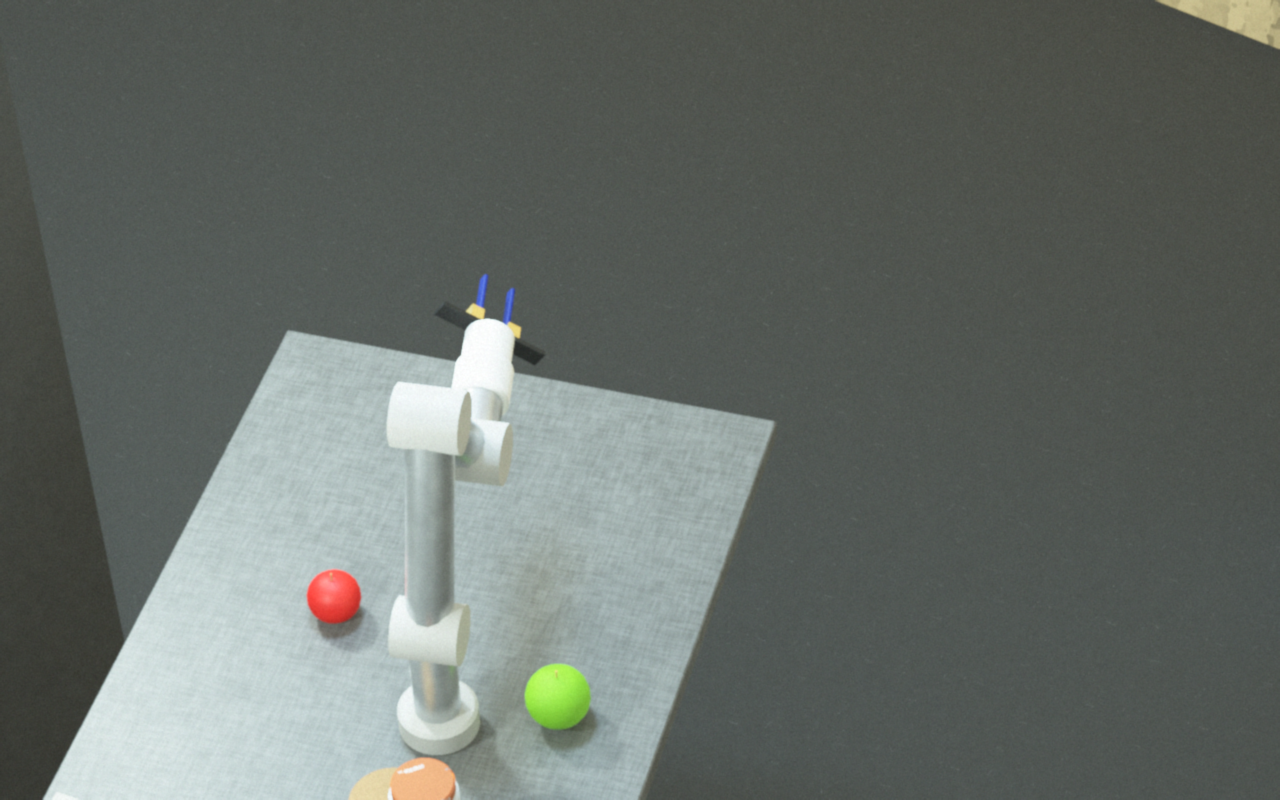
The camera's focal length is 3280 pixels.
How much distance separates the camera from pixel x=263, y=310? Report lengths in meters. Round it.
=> 5.3
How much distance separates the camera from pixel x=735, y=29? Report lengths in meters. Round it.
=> 5.8
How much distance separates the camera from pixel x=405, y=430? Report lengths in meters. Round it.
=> 3.4
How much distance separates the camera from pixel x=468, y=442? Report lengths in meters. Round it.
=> 3.5
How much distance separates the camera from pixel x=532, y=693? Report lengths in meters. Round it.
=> 3.7
